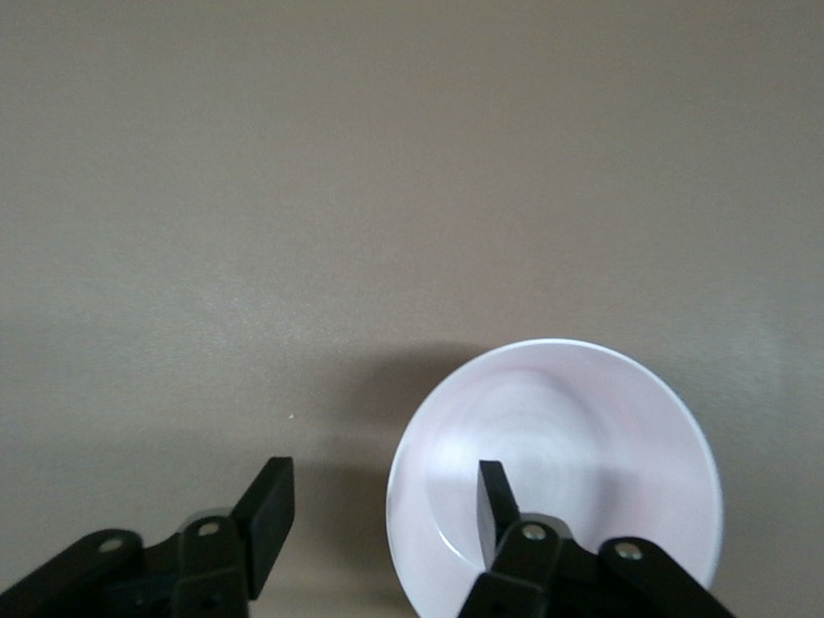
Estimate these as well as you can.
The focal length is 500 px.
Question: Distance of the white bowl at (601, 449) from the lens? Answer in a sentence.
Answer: It's roughly 205 mm from the lens.

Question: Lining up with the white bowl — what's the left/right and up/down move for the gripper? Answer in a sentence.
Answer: Shift 87 mm to the right and 3 mm up.

